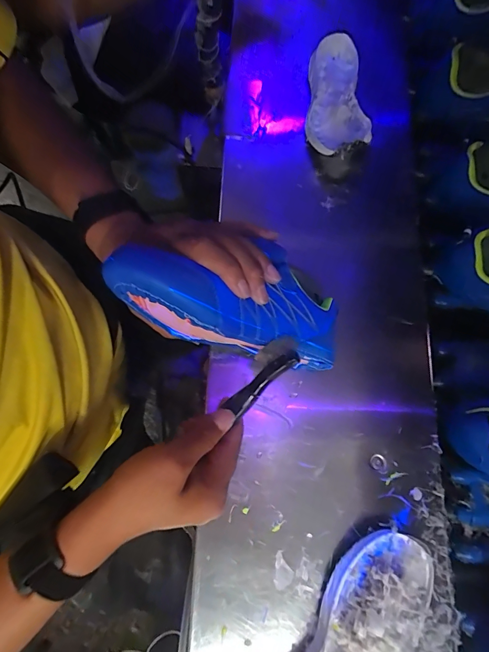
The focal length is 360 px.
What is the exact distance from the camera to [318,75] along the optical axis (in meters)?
0.471

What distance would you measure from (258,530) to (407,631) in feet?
0.464

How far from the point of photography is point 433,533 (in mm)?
350

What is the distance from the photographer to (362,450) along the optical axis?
37.2 cm

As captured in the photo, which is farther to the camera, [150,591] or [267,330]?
[150,591]

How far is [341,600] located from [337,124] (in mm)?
509

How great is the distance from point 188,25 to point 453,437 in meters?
0.607

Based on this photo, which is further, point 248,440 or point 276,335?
point 248,440

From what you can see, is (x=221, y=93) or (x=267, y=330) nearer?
(x=267, y=330)

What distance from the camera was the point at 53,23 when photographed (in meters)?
0.535

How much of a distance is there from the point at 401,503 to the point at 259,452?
5.82 inches

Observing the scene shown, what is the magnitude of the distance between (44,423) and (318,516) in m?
0.267

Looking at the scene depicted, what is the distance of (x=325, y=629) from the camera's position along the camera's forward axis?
1.029 ft

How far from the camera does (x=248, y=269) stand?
27.4 centimetres

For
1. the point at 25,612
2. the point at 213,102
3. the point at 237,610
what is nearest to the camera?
the point at 25,612

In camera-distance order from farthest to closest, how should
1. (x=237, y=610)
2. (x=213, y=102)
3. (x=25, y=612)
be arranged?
(x=213, y=102)
(x=237, y=610)
(x=25, y=612)

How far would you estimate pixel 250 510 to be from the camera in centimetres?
35.5

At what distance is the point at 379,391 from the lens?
0.654 meters

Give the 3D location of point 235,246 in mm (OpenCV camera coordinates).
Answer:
(-7, -62, 280)

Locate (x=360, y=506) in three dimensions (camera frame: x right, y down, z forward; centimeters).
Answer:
(11.5, 17.8, 35.6)

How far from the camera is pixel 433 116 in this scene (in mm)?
524

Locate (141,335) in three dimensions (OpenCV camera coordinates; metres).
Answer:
(-0.142, 0.013, 0.499)

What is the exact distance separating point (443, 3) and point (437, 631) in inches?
30.38
